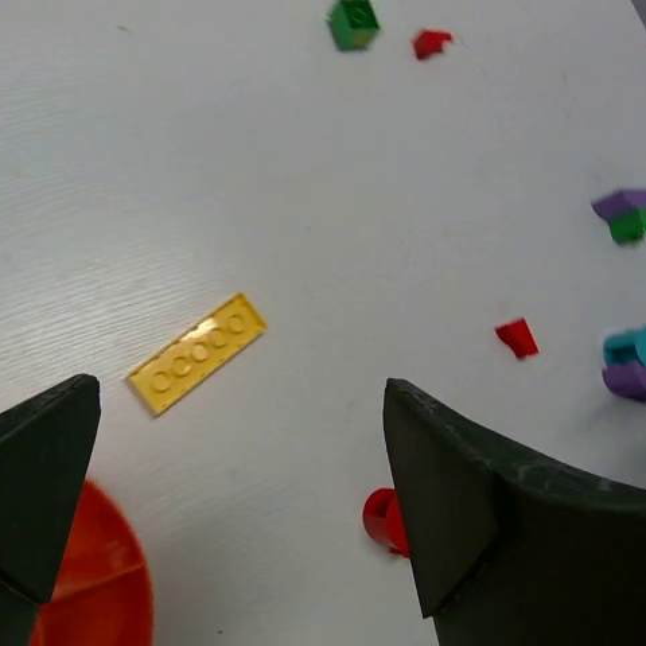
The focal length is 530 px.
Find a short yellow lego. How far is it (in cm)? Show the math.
Location: (164, 377)
Opposite edges: (141, 395), (254, 310)
Apparent span = sqrt((254 - 141)**2 + (395 - 310)**2) = 141 px
Real span ~ 9.6 cm
Depth = focal length * real span / apparent span = 530 * 9.6 / 141 = 36.1 cm
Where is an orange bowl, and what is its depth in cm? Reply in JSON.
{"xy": [101, 606], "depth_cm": 23.5}
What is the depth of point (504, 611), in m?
0.076
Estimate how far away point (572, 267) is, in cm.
48.3
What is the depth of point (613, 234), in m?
0.508
